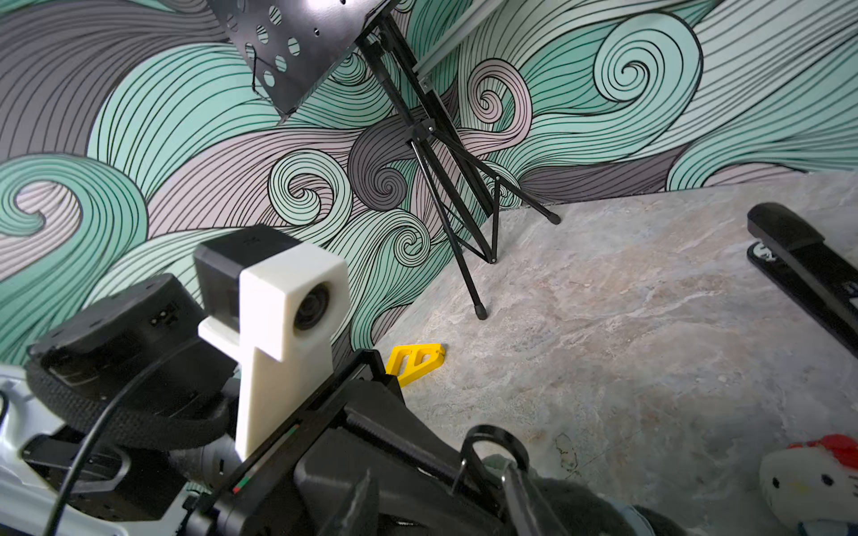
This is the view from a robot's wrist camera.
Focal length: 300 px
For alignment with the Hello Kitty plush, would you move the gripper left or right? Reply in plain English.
Measured against the claw, the Hello Kitty plush lies right.
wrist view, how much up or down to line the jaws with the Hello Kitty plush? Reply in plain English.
To bring the jaws onto the Hello Kitty plush vertically in the wrist view, the gripper should travel 11.4 centimeters down.
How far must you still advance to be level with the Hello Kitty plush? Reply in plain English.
In the gripper's forward direction, the gap from the tips to the Hello Kitty plush measures 5.0 centimeters.
